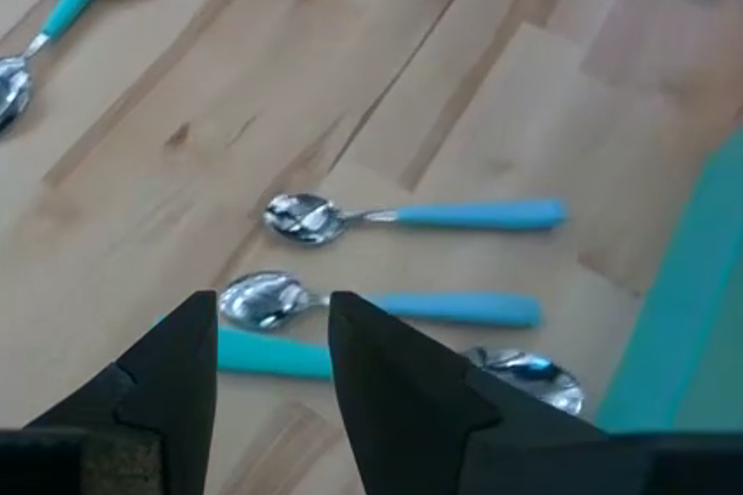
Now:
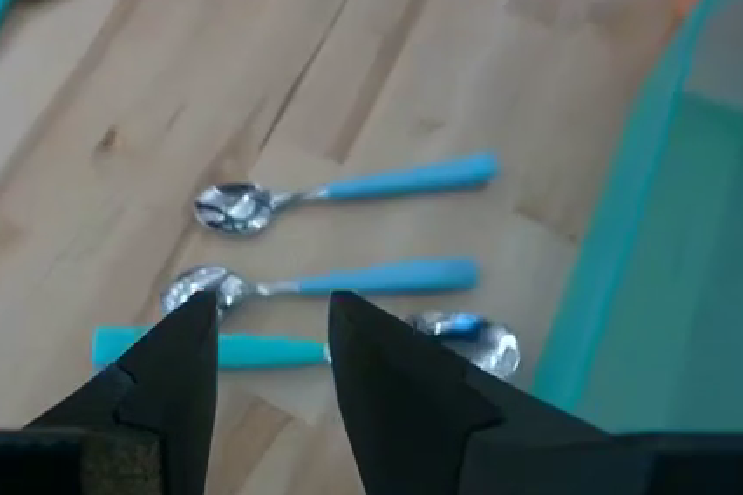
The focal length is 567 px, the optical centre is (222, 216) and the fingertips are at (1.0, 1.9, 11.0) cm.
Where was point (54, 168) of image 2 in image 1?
[123, 155]
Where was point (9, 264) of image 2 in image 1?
[67, 242]
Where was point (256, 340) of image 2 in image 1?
[311, 350]
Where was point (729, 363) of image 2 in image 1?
out of view
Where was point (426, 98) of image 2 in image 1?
[498, 139]
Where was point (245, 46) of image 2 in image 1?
[324, 66]
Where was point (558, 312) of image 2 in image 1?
[620, 365]
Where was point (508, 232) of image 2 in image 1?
[571, 280]
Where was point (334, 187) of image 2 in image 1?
[403, 212]
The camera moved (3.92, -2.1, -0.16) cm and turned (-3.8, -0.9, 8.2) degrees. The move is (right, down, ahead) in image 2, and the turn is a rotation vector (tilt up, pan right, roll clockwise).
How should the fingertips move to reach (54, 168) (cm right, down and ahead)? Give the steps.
Same point in image 1: (123, 155)
Lens distortion: small
Corrected for the turn = (123, 155) rotated by (3.8, 0.9, -8.2) degrees = (121, 131)
Shift in x = 121 − 54 = 67 px
Pixels from centre = 121 − 222 = -101 px
Depth = (focal length × move right − pixels from centre × move ahead) / shift = (567 × 3.92 − (-101) × (-0.16)) / 67 = (2222.64 − 16.16) / 67 = 2206.48 / 67 = 32.9 cm
Right of the camera = (x − centre x) × depth / focal length = (54 − 222) × 32.9 / 567 = -9.7 cm
Down from the camera = (y − centre y) × depth / focal length = (168 − 216) × 32.9 / 567 = -2.8 cm
From the fingertips = (right, down, depth) − fingertips = (-9.7, -2.8, 32.9) − (1.0, 1.9, 11.0) = (-10.7, -4.7, 21.9) cm
If I closed now, would that point be between the fingertips? no
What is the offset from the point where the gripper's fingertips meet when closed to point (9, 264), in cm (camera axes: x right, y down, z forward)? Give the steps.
Same point in image 1: (67, 242)
Lens distortion: small
Corrected for the turn = (67, 242) rotated by (3.8, 0.9, -8.2) degrees = (79, 226)
Shift in x = 79 − 9 = 70 px
Pixels from centre = 79 − 222 = -143 px
Depth = (focal length × move right − pixels from centre × move ahead) / shift = (567 × 3.92 − (-143) × (-0.16)) / 70 = (2222.64 − 22.88) / 70 = 2199.76 / 70 = 31.4 cm
Right of the camera = (x − centre x) × depth / focal length = (9 − 222) × 31.4 / 567 = -11.8 cm
Down from the camera = (y − centre y) × depth / focal length = (264 − 216) × 31.4 / 567 = 2.7 cm
From the fingertips = (right, down, depth) − fingertips = (-11.8, 2.7, 31.4) − (1.0, 1.9, 11.0) = (-12.8, 0.8, 20.4) cm
If I closed now, would that point be between the fingertips? no
